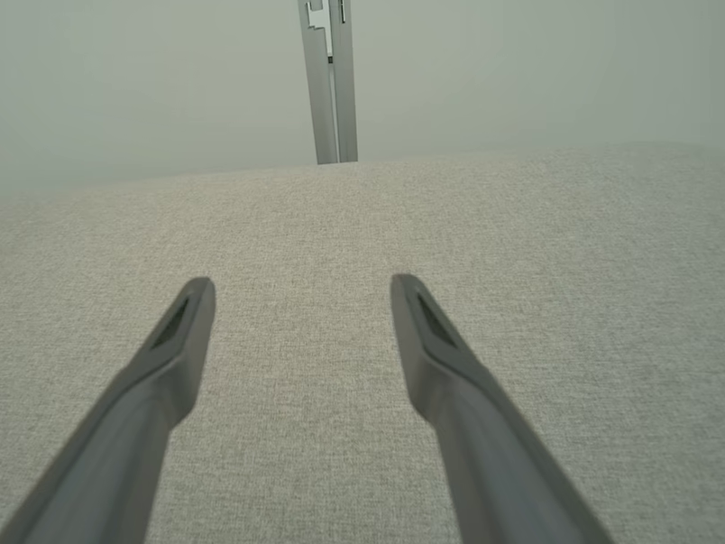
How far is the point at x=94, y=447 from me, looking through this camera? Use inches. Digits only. 2.3
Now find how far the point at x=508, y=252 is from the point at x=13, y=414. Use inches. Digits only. 12.7
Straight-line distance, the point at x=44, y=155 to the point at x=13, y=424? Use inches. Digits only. 30.0
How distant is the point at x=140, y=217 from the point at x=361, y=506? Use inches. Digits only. 12.6
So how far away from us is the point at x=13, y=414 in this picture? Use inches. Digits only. 8.6
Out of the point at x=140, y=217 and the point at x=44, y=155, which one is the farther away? point at x=44, y=155
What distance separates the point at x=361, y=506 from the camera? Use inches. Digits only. 7.5
